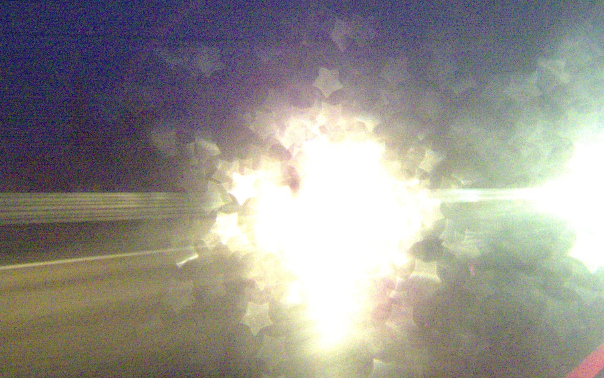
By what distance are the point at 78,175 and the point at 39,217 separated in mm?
4077

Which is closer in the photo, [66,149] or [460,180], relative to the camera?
[66,149]

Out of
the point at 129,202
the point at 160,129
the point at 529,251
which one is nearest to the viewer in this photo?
the point at 529,251

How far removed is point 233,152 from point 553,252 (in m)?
12.7

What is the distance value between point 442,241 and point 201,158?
1093 centimetres

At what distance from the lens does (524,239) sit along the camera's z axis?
991 cm

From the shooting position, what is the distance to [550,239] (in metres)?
10.3

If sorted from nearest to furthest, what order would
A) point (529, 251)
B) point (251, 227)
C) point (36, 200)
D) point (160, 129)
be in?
point (529, 251) < point (36, 200) < point (251, 227) < point (160, 129)

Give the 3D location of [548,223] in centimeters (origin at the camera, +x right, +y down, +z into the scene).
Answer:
(866, 118, 1369)

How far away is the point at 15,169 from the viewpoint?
1055 cm

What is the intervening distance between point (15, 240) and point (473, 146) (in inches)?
1167

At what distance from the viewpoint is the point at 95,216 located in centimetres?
1082

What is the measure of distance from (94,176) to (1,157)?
376cm

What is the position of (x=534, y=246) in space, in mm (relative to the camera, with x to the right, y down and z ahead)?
(5356, 1282, 8983)

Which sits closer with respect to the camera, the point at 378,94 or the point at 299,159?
the point at 378,94

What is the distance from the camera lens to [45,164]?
13.3 meters

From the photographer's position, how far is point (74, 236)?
1041cm

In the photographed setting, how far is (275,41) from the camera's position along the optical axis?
1.44m

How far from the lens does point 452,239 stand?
10.0 m

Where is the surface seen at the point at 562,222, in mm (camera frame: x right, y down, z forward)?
(9518, 1167, 14192)

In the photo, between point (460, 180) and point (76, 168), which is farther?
point (460, 180)

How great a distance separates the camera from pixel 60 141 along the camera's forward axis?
13.2 m

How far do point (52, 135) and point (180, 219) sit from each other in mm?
5217
